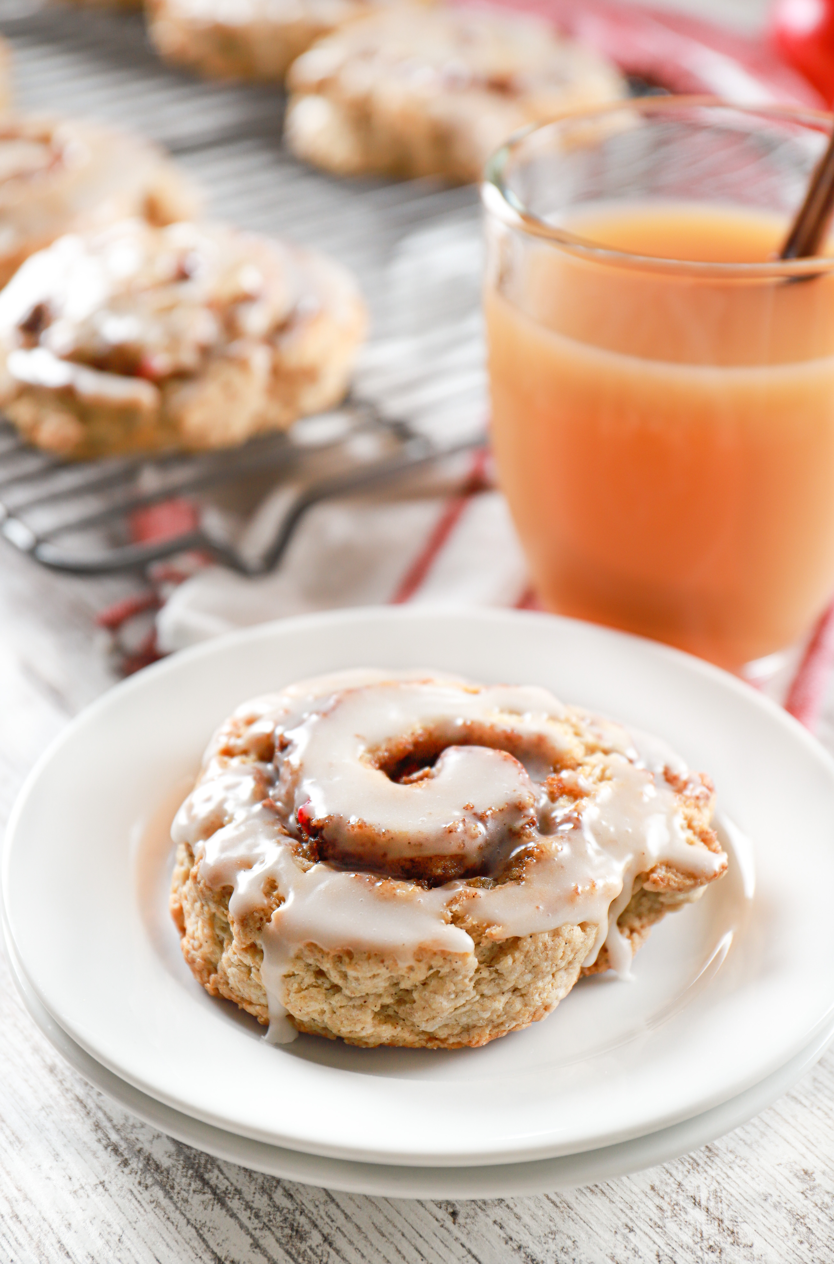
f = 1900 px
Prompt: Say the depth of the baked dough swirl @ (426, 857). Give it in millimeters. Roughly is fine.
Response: 324 mm

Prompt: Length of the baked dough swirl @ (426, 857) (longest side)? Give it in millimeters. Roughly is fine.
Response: 93 mm

